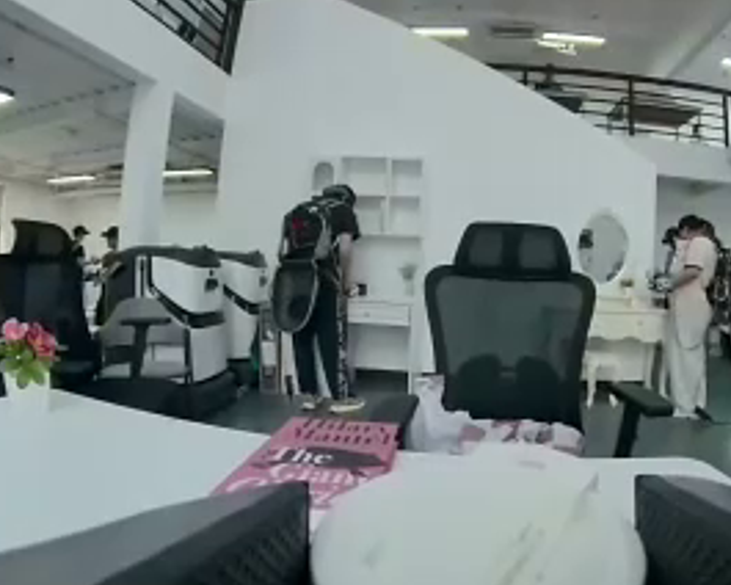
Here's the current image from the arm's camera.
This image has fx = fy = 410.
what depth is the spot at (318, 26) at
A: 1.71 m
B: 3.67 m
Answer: B
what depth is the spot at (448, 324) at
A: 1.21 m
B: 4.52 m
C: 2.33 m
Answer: A
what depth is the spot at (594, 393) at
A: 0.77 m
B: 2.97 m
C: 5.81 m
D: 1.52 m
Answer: B
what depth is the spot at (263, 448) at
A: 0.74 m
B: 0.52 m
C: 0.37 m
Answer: B
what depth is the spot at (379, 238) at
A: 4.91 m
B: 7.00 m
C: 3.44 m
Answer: C
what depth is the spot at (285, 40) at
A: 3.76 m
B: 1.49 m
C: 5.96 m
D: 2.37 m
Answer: A
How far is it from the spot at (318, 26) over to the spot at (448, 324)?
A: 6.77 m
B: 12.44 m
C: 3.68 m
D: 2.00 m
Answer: C
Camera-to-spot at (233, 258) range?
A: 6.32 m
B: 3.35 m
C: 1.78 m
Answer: B
